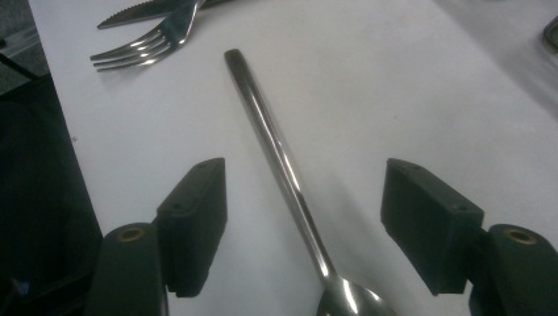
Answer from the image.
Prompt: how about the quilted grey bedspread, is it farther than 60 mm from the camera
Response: This image doesn't seem to have a quilted grey bedspread in it.

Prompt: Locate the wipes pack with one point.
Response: No wipes pack in view, so I can't say.

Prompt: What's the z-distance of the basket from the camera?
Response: The camera can't see the basket from here.

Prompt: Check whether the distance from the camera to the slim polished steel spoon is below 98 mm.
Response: no

